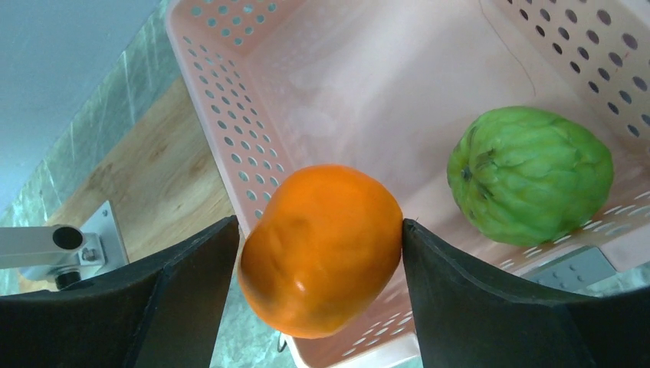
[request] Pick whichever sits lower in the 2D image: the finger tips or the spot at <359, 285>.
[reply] The spot at <359, 285>.
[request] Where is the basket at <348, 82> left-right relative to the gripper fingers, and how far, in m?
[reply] Right 0.019 m.
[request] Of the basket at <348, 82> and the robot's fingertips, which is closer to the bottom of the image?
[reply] The robot's fingertips.
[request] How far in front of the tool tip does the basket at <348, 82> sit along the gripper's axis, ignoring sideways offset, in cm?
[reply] 15.6 cm.
